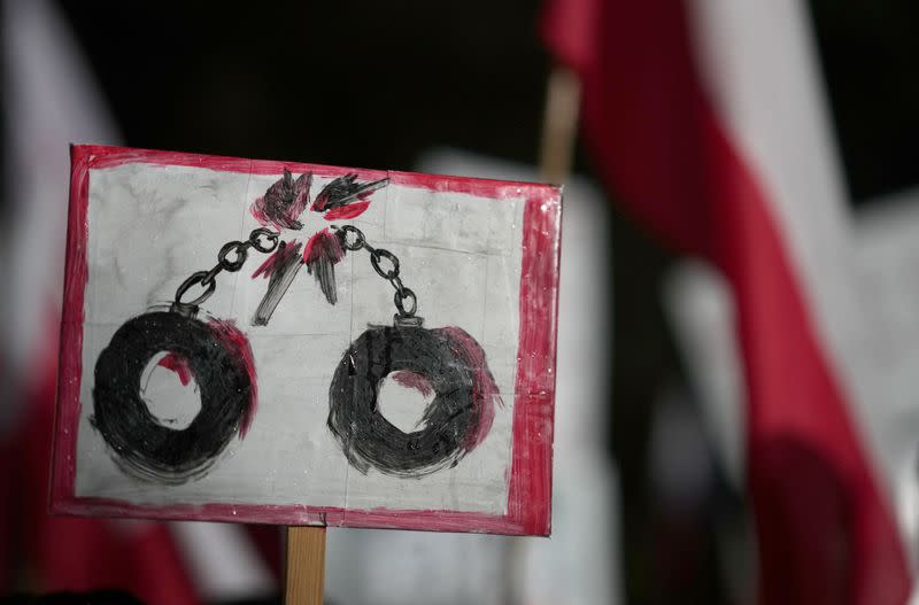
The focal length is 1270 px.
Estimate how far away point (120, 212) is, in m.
1.482
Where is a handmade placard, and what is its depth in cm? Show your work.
Pixel: (307, 346)
Opposite edges: (62, 325), (551, 366)
Size in the image = sqrt((551 - 62)^2 + (366 - 325)^2) = 491 px
True size: about 58.0 cm
Depth = focal length * true size / size in the image = 1270 * 58.0 / 491 = 150.0 cm
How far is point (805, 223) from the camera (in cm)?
202.5
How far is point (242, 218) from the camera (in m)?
1.501
